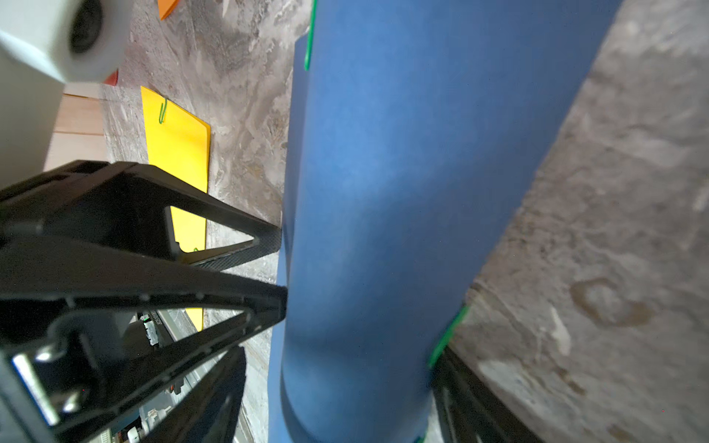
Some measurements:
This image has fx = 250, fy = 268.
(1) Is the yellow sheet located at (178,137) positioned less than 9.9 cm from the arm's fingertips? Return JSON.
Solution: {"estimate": false}
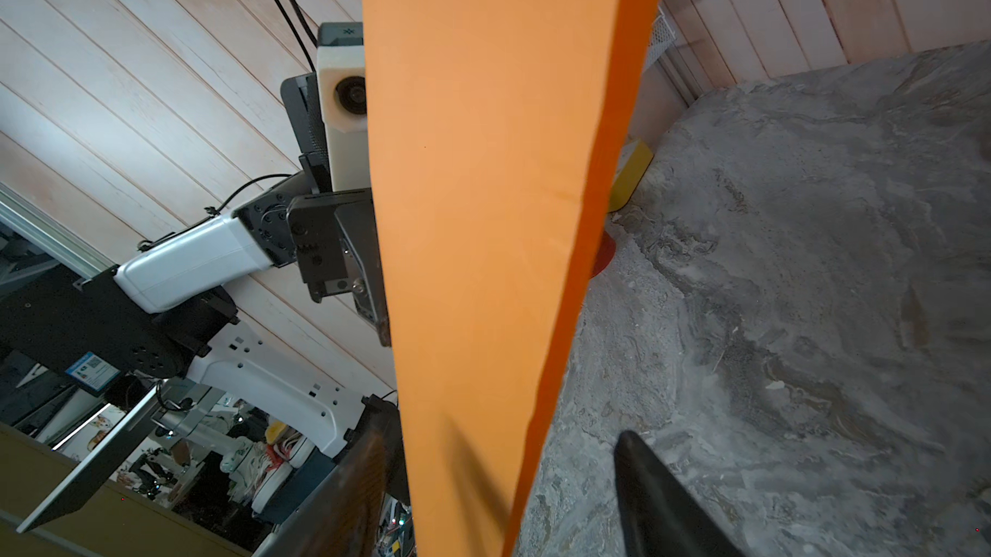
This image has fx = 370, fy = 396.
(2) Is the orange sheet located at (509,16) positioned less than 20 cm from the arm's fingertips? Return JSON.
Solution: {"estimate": true}
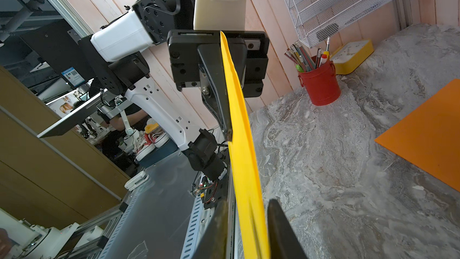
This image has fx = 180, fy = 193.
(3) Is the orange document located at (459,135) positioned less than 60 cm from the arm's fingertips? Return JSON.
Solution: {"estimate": true}
